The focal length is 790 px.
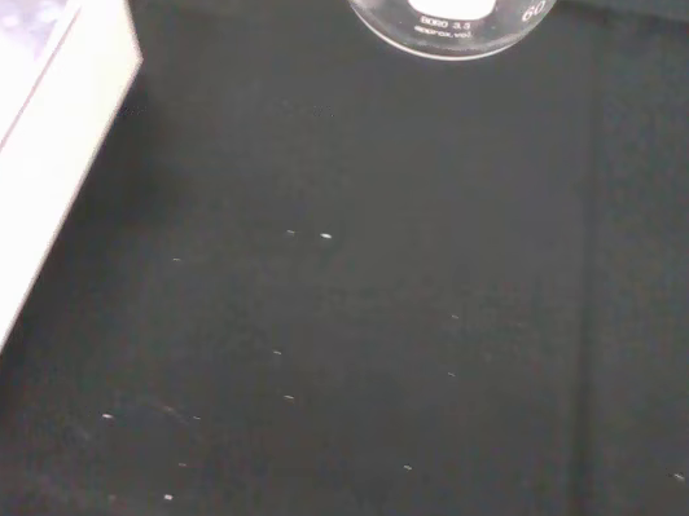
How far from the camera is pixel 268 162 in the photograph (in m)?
0.42

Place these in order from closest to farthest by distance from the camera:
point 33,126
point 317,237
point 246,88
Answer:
1. point 33,126
2. point 317,237
3. point 246,88

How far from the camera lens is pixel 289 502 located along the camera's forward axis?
1.079 feet

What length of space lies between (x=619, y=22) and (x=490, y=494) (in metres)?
0.31

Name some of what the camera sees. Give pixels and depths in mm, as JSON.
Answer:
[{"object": "balance", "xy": [18, 171], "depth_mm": 330}]

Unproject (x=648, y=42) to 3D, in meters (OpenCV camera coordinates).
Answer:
(0.184, -0.131, 0.481)

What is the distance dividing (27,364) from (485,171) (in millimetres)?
244

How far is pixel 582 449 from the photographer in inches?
13.72

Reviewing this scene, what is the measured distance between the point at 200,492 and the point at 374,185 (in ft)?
0.58

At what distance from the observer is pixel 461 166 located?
0.42 meters

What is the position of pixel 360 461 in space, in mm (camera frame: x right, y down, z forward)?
(7, 87, 340)

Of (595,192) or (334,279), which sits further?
(595,192)

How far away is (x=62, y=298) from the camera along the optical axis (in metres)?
0.37

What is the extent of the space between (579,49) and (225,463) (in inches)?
12.46

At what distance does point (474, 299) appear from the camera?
383 millimetres

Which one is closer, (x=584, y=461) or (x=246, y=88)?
(x=584, y=461)

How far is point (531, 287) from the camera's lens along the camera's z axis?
0.39m

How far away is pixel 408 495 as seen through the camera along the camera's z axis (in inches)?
13.11
